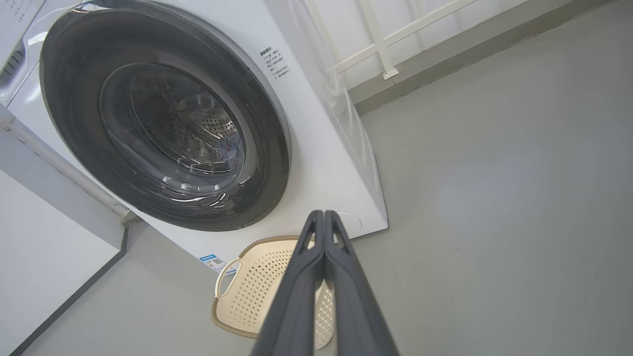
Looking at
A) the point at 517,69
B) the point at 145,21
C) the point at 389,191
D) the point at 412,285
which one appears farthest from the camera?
the point at 517,69

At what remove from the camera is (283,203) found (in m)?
0.571

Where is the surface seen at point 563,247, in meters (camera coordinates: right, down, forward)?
(0.422, 0.118, 0.395)

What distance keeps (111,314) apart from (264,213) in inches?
43.33

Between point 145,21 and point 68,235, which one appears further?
point 68,235

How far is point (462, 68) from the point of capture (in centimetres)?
105.7

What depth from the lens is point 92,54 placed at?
36.4cm

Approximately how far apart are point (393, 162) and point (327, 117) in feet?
1.497

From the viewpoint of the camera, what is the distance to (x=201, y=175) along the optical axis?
0.620m

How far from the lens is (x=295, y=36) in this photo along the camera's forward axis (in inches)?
16.18

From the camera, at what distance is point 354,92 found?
1.260 metres

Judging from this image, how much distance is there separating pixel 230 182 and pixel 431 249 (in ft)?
1.538

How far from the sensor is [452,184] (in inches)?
24.53

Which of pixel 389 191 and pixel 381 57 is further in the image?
pixel 381 57

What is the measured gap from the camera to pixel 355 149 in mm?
540

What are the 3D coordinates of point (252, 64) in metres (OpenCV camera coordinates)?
(-0.100, -0.181, 0.380)

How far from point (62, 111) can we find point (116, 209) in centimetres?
155.0

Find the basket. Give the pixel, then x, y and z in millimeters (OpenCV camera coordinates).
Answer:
[247, 296], at (-176, 306, 622)
